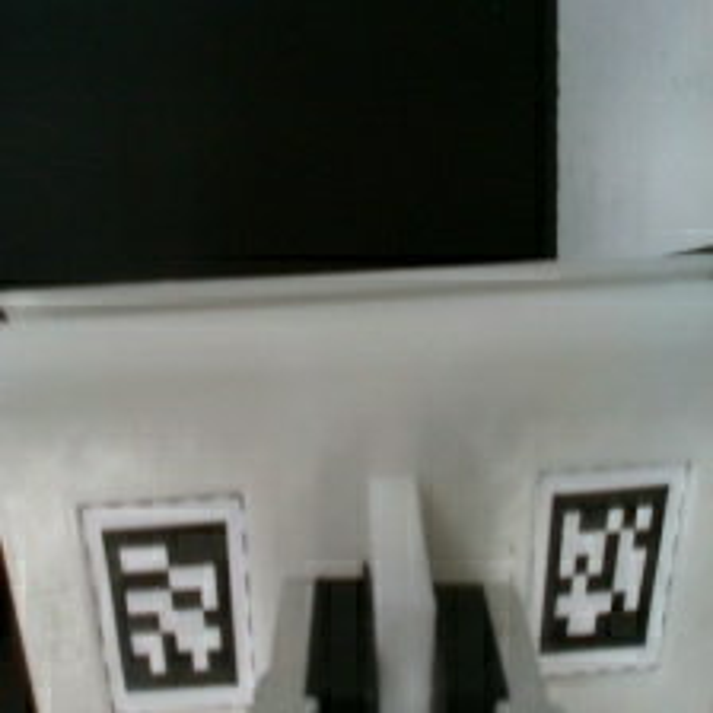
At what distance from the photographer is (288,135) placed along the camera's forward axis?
0.119 m

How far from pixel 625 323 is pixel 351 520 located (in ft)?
0.145

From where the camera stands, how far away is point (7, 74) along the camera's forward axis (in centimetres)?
11.2

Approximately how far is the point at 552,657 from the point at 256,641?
0.050 meters

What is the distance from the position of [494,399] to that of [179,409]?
47mm

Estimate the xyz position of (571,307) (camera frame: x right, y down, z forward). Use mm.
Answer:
(31, -4, 73)

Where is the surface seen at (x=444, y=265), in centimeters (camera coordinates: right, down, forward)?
(2.1, -1.2, 12.7)

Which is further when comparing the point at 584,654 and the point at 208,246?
the point at 208,246

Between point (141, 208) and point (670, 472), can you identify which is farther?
point (141, 208)

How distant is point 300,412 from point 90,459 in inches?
1.24

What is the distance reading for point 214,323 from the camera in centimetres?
7.2

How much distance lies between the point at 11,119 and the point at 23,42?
0.010m

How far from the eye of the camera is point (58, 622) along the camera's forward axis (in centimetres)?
8.1

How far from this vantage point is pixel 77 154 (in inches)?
4.59

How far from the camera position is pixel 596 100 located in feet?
0.393

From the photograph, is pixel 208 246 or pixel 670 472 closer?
pixel 670 472

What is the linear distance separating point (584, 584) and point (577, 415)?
1.8 cm

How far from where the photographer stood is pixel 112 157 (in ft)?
0.384

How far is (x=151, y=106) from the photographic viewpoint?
115 millimetres

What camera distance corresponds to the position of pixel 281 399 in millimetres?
75

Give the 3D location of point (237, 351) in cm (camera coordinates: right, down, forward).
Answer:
(-1.8, 0.0, 7.3)
